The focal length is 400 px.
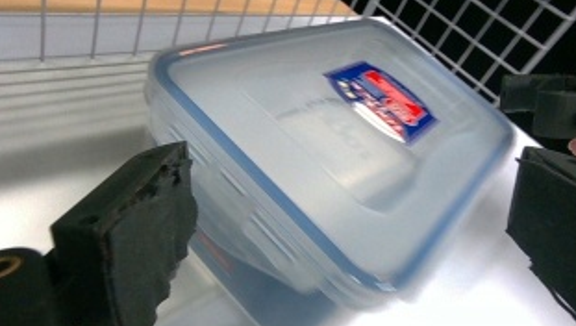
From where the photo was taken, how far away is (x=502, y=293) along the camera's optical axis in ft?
0.84

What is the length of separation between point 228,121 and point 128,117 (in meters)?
0.10

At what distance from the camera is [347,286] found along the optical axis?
0.12 m

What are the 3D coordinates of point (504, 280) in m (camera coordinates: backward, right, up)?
(-0.265, 0.148, -0.080)

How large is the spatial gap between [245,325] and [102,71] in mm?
164

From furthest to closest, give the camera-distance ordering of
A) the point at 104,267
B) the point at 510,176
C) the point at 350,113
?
the point at 510,176 → the point at 350,113 → the point at 104,267

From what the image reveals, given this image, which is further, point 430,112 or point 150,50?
point 150,50

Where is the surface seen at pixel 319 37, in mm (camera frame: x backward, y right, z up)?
(-215, 17, 68)

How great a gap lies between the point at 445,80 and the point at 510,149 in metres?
0.06

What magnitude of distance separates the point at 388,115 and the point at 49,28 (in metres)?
0.21

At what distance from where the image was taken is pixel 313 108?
172 millimetres

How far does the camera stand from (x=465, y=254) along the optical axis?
269 millimetres

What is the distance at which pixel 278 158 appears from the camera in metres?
0.15

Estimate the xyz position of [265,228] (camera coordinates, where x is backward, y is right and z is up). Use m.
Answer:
(-0.139, -0.007, -0.022)

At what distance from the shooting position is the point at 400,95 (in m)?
0.21

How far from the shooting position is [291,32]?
208 millimetres

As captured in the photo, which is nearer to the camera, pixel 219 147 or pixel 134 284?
pixel 134 284

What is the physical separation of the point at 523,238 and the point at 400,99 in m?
0.12

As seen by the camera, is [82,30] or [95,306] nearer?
[95,306]

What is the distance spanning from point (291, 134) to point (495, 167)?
0.361 feet

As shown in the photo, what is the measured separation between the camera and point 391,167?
0.541 feet

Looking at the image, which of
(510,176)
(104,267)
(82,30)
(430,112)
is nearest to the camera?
(104,267)

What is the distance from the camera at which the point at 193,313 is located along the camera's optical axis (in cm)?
17.6
